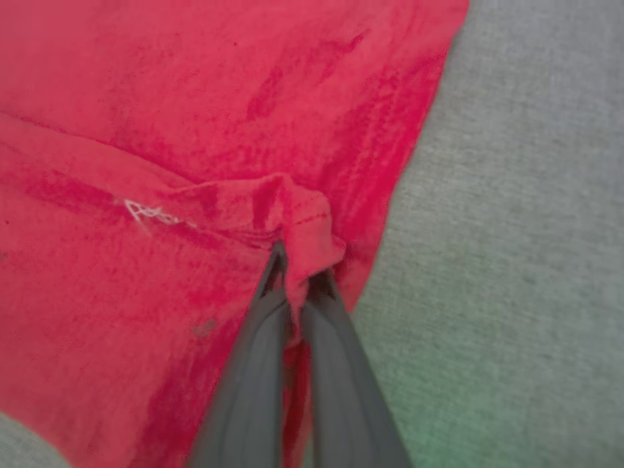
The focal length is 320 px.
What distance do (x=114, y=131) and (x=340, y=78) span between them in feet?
0.27

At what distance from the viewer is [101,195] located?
10.2cm

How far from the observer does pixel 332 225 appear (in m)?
0.10

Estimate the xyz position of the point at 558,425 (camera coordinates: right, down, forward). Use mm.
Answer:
(68, 53, 89)

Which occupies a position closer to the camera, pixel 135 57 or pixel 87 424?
pixel 87 424

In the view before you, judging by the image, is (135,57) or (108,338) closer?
(108,338)

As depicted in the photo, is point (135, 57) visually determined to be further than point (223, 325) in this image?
Yes

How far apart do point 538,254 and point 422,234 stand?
0.04 m

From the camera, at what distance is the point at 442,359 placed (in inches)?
3.63

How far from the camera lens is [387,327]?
0.308ft

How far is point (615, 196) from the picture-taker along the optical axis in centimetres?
10.3

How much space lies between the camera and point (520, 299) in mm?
96

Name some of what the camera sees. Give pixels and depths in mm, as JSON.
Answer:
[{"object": "small white stitch", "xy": [146, 214], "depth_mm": 99}]

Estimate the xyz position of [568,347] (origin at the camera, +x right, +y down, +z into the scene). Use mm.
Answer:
(73, 32, 93)

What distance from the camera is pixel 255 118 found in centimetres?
10.8

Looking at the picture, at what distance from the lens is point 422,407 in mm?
90

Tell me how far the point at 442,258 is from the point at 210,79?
0.10 metres

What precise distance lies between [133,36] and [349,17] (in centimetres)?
8.3
